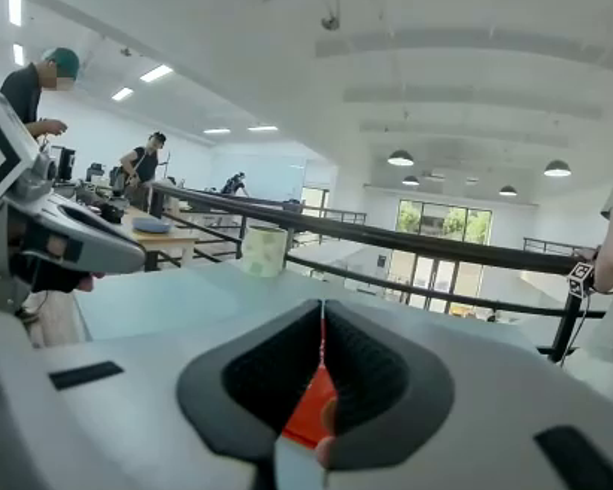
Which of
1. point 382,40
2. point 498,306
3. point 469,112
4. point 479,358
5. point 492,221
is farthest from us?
point 492,221

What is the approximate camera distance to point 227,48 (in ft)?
5.832

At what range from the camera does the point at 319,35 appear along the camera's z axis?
233.0 cm

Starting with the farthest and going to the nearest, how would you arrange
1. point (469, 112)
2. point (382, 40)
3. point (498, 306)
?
point (469, 112) > point (382, 40) > point (498, 306)

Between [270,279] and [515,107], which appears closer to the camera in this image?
[270,279]

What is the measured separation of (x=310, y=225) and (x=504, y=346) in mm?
867

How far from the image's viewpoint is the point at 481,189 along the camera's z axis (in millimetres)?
4804

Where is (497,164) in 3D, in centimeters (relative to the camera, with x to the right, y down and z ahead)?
(489.7, -182.8, 430.9)

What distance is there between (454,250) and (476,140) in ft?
16.212

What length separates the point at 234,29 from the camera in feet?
5.604

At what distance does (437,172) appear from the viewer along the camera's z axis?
5.216 m

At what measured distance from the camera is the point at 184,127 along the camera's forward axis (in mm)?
5294

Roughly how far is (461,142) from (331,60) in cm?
355.3

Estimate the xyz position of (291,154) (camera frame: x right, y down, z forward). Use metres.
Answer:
(-0.424, -2.371, 5.564)

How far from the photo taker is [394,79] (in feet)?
9.805

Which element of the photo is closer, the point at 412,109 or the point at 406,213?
the point at 412,109

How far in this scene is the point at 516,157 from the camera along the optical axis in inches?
150.10

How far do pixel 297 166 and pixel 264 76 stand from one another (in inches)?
126.96

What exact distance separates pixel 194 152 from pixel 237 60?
459.6 cm

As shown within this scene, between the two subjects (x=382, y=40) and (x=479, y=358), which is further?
(x=382, y=40)

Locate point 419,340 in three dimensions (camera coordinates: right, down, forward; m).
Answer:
(0.301, 0.274, 0.572)

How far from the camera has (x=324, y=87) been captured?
11.584 ft

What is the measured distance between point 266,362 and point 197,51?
258.9cm
